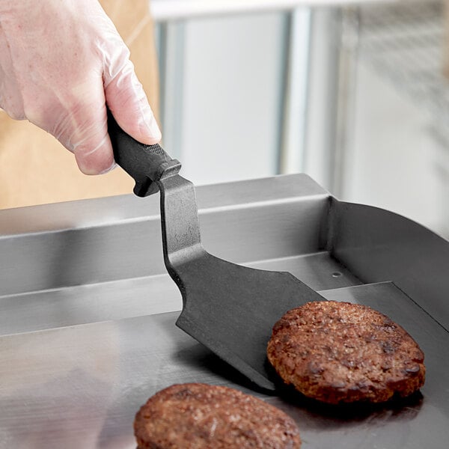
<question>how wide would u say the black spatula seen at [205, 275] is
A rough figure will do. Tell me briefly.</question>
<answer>I'd estimate 7cm.</answer>
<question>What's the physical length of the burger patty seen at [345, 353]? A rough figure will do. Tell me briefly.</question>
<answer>About 9cm, I think.</answer>
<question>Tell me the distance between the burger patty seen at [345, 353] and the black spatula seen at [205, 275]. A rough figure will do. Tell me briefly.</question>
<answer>Best guess: 12cm.</answer>
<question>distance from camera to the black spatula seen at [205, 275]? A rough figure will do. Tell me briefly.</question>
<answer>I'd estimate 79cm.</answer>
